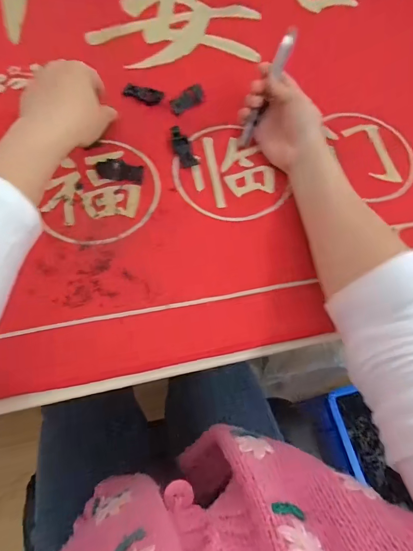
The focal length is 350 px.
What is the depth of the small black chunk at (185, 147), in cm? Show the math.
Edge pixels: (173, 126), (190, 168)
Real size ≈ 5.2 cm
Size in pixels = √((190 - 173)² + (168 - 126)²) = 45 px
Distance = focal length · real size / size in pixels = 350 · 5.2 / 45 = 40.4 cm
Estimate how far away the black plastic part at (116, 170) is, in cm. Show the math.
Edge pixels: (95, 167), (143, 173)
Real size ≈ 5.4 cm
Size in pixels = √((143 - 95)² + (173 - 167)²) = 48 px
Distance = focal length · real size / size in pixels = 350 · 5.4 / 48 = 39.4 cm
